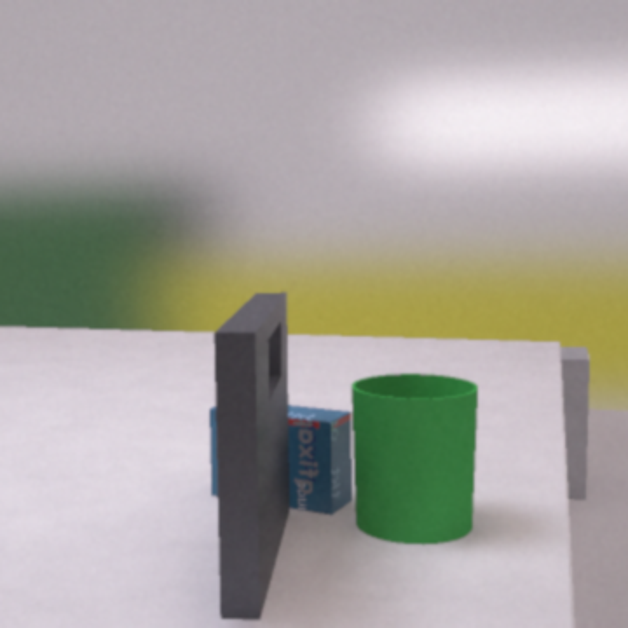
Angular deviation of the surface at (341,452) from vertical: 0 deg
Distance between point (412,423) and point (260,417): 14.1 centimetres
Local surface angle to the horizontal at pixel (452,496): 88 deg
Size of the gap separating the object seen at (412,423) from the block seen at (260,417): 4.7 centimetres
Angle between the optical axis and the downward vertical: 82 deg
